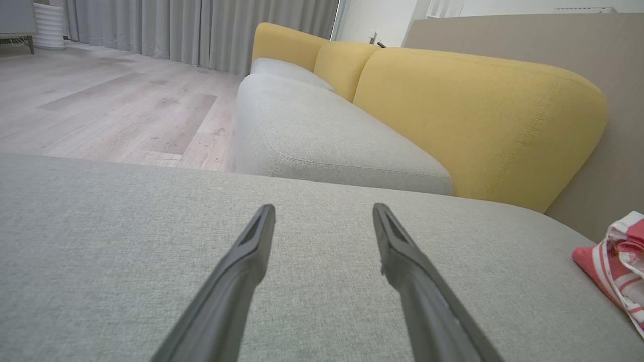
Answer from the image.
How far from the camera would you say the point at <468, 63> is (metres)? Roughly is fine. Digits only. 0.80
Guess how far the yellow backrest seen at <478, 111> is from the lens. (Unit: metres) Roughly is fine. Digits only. 0.70
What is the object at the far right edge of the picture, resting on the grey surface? It is a crumpled red and white striped piece of fabric.
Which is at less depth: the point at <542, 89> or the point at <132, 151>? point at <542, 89>
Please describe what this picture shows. The picture shows a room with upholstered sofa seating, seen from just above a seat surface, with two dark gripper fingers in the foreground, and a wood-look floor and curtains in the background.
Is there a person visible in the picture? No, there is not.
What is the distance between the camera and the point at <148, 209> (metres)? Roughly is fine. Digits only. 0.21
